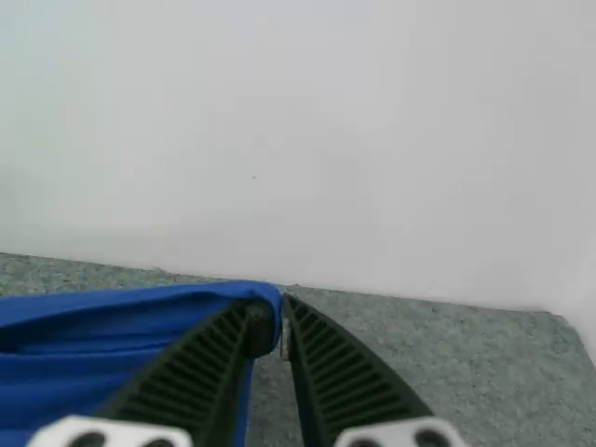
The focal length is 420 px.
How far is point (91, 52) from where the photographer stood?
296 millimetres

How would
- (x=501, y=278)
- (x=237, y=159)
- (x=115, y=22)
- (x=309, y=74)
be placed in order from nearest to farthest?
(x=115, y=22)
(x=309, y=74)
(x=237, y=159)
(x=501, y=278)

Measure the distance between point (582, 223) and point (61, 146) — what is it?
0.517m

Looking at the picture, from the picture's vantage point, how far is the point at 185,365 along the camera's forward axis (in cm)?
9.3

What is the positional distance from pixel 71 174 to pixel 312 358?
33.3 centimetres

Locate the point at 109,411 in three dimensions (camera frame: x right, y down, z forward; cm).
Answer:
(-3.6, 3.5, 7.8)

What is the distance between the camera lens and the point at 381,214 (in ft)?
1.390

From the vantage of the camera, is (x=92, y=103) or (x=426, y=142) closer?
(x=92, y=103)

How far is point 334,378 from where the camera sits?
0.303 ft

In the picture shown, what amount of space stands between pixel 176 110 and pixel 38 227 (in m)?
0.180

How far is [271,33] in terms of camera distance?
30.2 centimetres

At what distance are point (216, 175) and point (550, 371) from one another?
0.411m

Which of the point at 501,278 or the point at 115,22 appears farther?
the point at 501,278

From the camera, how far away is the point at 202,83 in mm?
319

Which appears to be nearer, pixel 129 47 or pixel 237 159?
pixel 129 47

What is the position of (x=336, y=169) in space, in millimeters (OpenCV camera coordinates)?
(27, -50, 381)

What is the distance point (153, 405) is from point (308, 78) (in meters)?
0.286

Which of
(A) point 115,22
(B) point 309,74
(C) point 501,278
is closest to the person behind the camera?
(A) point 115,22

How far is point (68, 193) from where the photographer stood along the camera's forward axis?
14.45 inches

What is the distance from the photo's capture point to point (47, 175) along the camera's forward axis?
353mm

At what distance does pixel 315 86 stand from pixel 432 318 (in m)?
0.291

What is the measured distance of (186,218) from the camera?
15.74 inches

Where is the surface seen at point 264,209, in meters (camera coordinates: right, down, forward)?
(-0.042, -0.014, 0.404)
